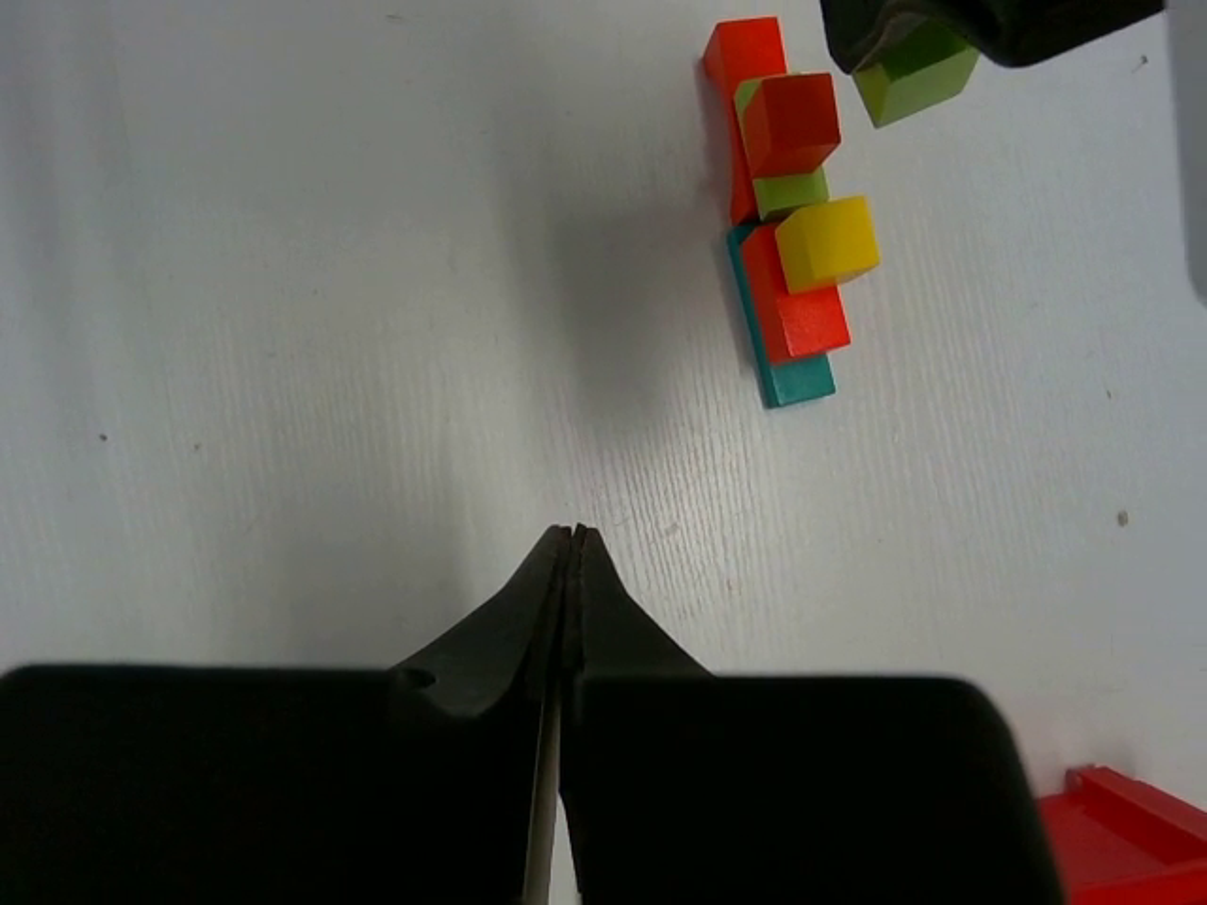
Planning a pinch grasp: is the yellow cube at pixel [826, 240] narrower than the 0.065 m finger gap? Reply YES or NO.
YES
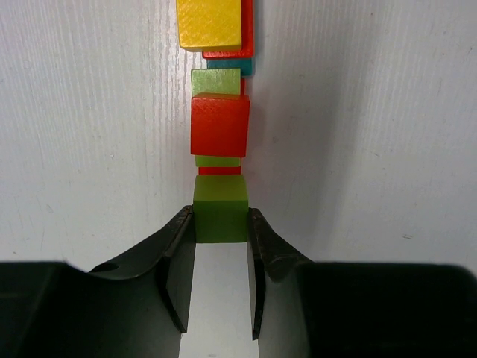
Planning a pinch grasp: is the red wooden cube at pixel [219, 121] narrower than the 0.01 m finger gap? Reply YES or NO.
NO
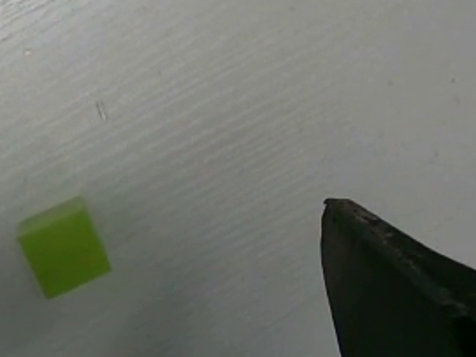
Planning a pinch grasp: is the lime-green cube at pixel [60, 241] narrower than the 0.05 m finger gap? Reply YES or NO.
YES
